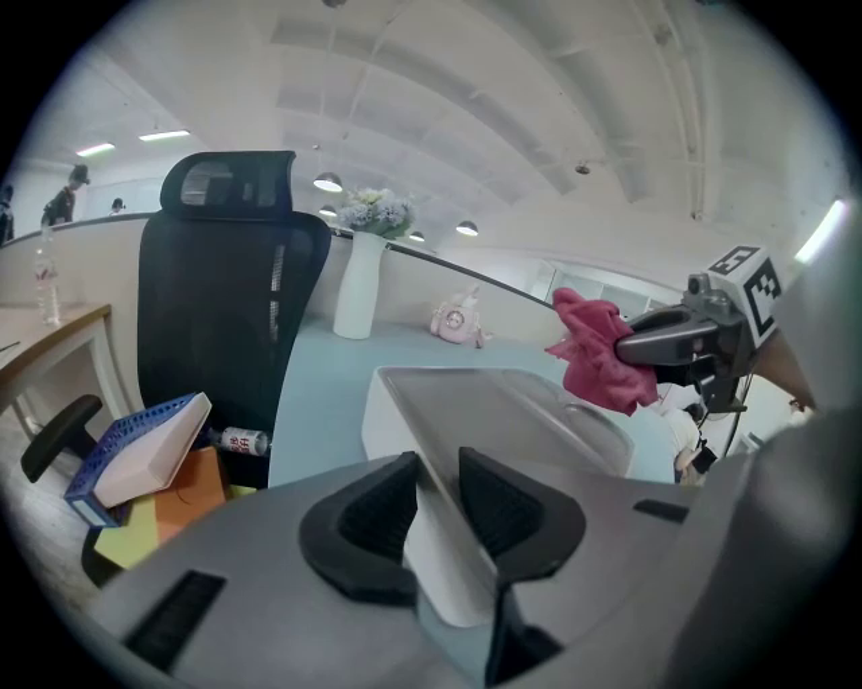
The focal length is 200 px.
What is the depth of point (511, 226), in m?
3.889
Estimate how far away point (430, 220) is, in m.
4.821
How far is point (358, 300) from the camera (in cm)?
43.7
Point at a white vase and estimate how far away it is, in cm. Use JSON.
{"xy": [357, 295], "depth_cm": 43.2}
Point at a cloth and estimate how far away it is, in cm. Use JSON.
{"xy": [597, 377], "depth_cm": 17.3}
